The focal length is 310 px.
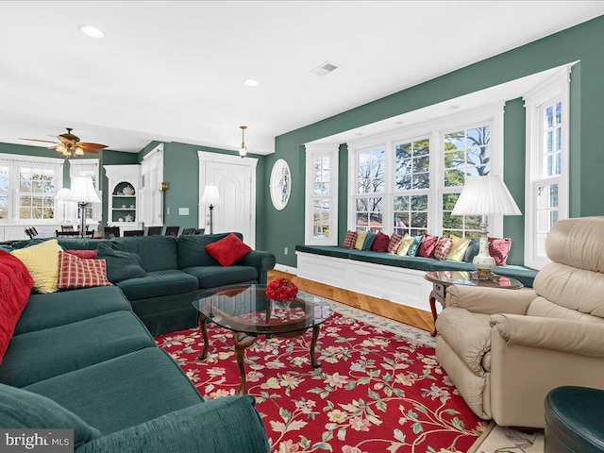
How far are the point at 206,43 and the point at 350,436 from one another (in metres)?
3.38

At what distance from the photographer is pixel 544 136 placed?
3271 mm

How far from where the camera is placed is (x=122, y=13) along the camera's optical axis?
2.59m

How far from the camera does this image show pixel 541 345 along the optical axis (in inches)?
59.9

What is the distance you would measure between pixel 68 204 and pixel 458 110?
8.62m

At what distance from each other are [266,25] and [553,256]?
2.87 meters

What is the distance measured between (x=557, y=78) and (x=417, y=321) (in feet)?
8.71

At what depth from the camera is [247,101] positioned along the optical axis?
456 cm

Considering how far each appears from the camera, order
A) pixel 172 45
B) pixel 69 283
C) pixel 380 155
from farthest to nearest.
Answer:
pixel 380 155, pixel 172 45, pixel 69 283

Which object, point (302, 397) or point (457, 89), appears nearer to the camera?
point (302, 397)

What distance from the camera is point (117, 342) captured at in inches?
60.2

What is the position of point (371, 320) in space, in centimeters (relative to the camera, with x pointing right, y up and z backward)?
(74, -100, -335)

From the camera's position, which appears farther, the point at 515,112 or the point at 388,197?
the point at 388,197

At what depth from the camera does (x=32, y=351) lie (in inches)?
56.1

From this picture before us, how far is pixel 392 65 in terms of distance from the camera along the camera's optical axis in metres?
3.44

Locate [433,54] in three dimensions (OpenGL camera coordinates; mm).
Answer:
(1331, 1741, -3184)

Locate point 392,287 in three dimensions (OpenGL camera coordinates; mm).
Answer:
(1157, -781, -4043)

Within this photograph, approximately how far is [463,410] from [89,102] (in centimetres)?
562

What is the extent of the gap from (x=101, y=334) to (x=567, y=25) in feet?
13.5

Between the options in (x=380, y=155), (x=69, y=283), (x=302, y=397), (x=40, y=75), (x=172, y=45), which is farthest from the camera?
(x=380, y=155)

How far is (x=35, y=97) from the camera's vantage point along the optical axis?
4.21m

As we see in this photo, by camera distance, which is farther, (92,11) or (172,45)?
(172,45)

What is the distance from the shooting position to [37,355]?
139cm
